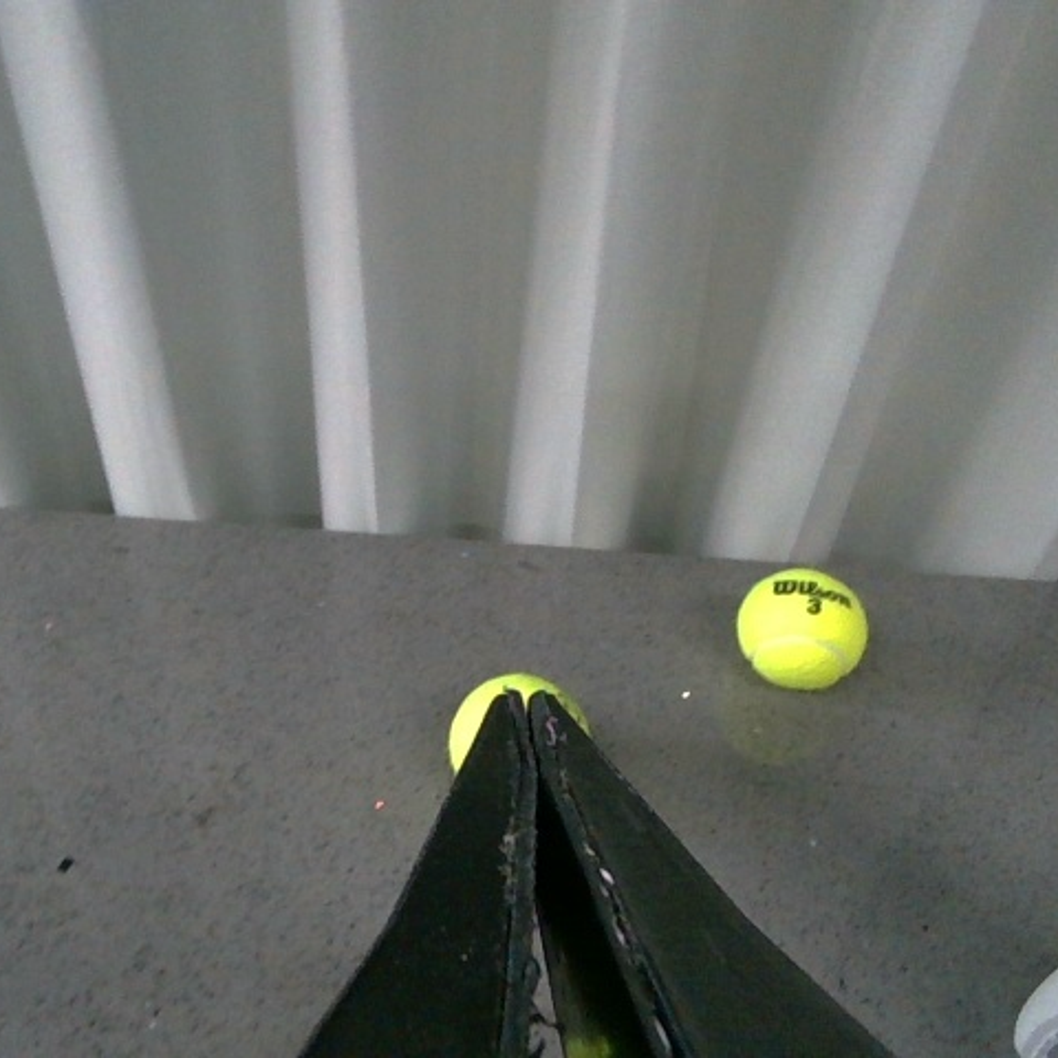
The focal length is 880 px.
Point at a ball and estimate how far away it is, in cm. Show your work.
Pixel: (803, 622)
Endpoints: (802, 569), (802, 688)
Apparent size = 688 - 569 = 119 px
True size ~ 6.7 cm
Distance = focal length * true size / apparent size = 880 * 6.7 / 119 = 49.5 cm
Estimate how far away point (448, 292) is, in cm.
53.4
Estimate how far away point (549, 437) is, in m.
0.571
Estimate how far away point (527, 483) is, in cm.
60.0
